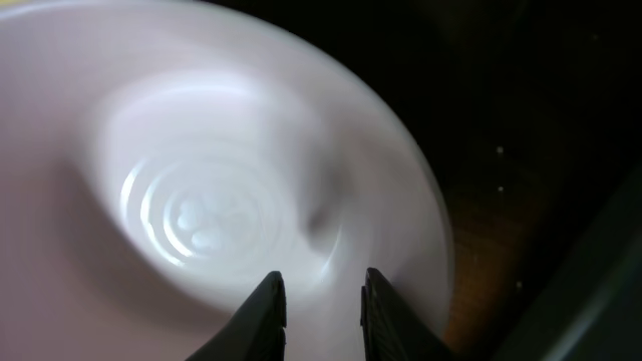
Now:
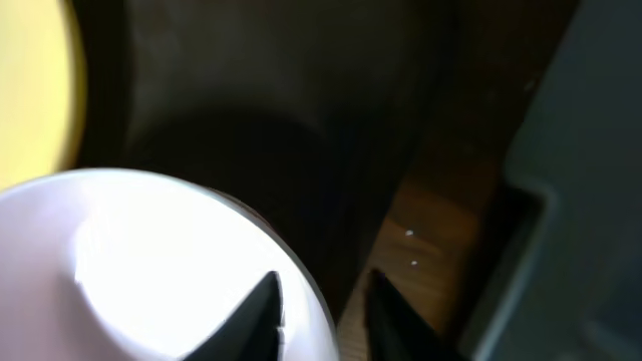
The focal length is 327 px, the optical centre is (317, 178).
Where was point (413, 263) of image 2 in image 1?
[500, 189]
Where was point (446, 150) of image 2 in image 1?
[567, 38]
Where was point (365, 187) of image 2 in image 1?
[450, 85]
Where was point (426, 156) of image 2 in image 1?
[537, 46]
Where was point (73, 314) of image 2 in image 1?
[105, 224]
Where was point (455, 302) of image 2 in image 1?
[549, 239]
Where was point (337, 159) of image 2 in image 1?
[417, 47]
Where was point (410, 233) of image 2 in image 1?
[502, 149]
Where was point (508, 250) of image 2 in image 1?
[631, 178]
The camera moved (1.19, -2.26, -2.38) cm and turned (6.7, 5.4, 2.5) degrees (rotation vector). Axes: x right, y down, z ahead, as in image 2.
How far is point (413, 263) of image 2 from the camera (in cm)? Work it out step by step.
Match in image 1: (500, 189)
Lens distortion: small
Without the rotation = (500, 189) rotated by (-6.7, -5.4, -2.5) degrees = (464, 219)
Parallax in x = 464 - 413 = 51 px
Pixels from centre = 464 - 317 = 147 px
Depth = (focal length * move right - pixels from centre * move ahead) / parallax = (327 * 1.19 - 147 * (-2.38)) / 51 = (389.13 - (-349.86)) / 51 = 738.99 / 51 = 14.5 cm
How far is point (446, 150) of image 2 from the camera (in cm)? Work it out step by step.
Match in image 1: (567, 38)
Lens distortion: small
Without the rotation = (567, 38) rotated by (-6.7, -5.4, -2.5) degrees = (508, 79)
Parallax in y = 79 - 150 = -71 px
Pixels from centre = 79 - 178 = -99 px
Depth = (focal length * move down - pixels from centre * move ahead) / parallax = (327 * (-2.26) - (-99) * (-2.38)) / (-71) = (-739.02 - 235.62) / (-71) = -974.64 / (-71) = 13.7 cm
